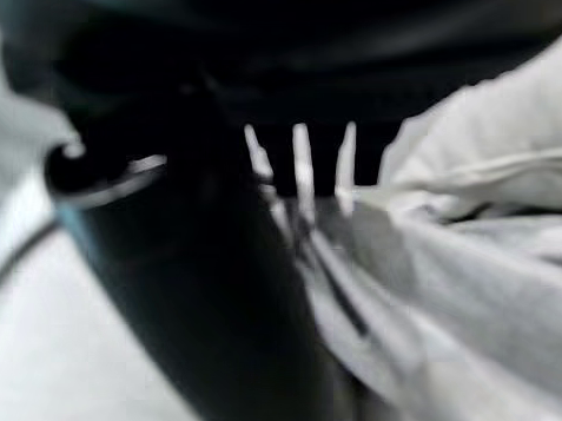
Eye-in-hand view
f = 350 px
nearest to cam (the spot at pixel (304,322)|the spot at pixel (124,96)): spot at pixel (124,96)
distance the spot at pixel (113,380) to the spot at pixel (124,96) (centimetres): 8.3
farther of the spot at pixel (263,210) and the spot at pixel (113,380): spot at pixel (113,380)
